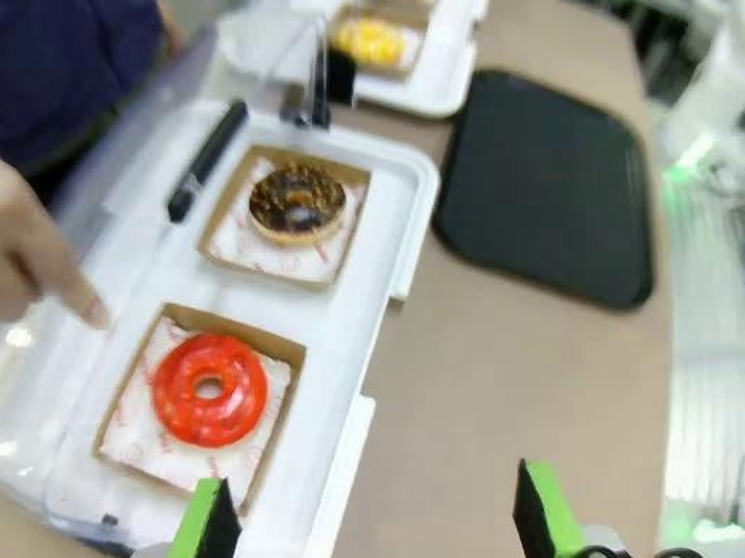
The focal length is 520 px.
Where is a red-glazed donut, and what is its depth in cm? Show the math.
Pixel: (207, 422)
Opposite edges: (153, 390), (267, 390)
Span in pixels = 267 - 153 = 114 px
Actual span ≈ 8.8 cm
Distance from the camera = focal length * actual span / span in pixels = 520 * 8.8 / 114 = 40.1 cm
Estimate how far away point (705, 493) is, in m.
0.535
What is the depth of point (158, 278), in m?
0.461
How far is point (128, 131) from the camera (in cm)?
31.9
